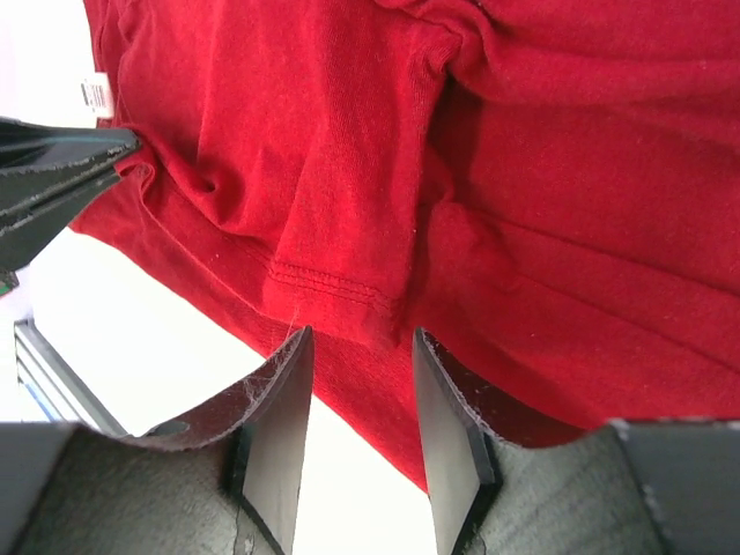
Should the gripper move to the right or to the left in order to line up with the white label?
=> Left.
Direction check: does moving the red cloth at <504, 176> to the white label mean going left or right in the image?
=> Left.
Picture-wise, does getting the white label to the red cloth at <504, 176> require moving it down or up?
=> Down.
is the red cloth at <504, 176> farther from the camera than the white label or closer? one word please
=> Closer.
